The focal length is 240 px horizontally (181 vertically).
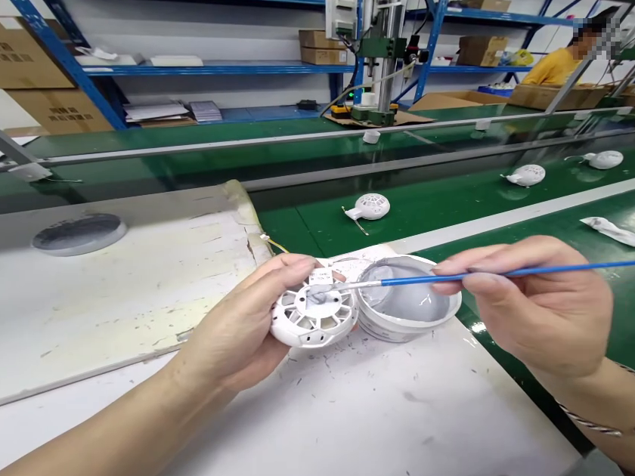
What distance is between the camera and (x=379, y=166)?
635mm

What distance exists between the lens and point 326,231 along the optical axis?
0.431 meters

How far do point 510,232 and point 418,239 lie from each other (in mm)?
173

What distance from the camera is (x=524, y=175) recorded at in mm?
499

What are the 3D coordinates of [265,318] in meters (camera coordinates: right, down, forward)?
(-0.029, 0.062, 0.145)

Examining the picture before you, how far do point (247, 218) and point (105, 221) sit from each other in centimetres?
21.5

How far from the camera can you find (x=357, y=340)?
0.264 m

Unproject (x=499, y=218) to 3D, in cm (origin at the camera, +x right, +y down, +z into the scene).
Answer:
(35.6, -5.1, 41.4)

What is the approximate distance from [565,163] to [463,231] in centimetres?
63.6

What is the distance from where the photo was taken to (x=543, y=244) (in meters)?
0.101

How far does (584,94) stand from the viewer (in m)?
1.010

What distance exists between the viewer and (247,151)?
6.454 ft

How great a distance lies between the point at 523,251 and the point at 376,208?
0.326 m

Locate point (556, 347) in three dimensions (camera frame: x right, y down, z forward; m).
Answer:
(0.117, 0.071, 0.099)

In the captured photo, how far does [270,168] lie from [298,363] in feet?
6.831

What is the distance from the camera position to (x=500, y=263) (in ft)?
0.331

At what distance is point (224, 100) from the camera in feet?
7.098
